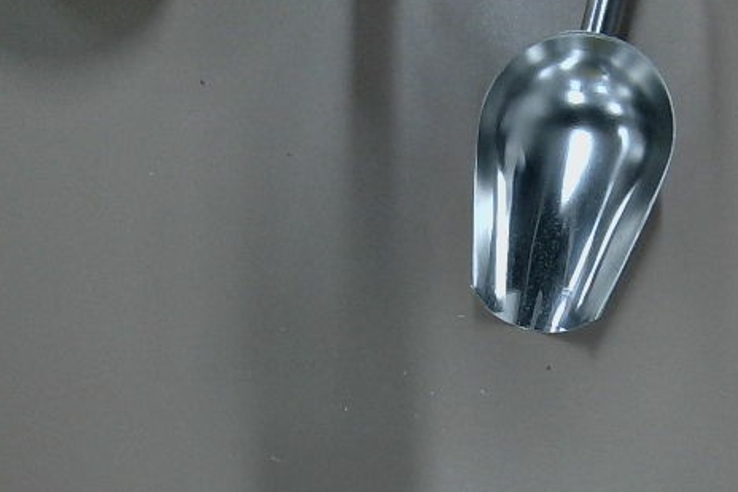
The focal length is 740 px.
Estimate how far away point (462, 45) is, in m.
0.409
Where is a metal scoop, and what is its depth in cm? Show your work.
Location: (574, 131)
Edge pixels: (568, 329), (579, 32)
Size in pixels = sqrt((579 - 568)^2 + (329 - 32)^2) = 297 px
True size ≈ 14.7 cm
Distance from the camera = focal length * true size / size in pixels = 740 * 14.7 / 297 = 36.6 cm
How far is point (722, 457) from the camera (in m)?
0.392
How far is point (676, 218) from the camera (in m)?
0.399
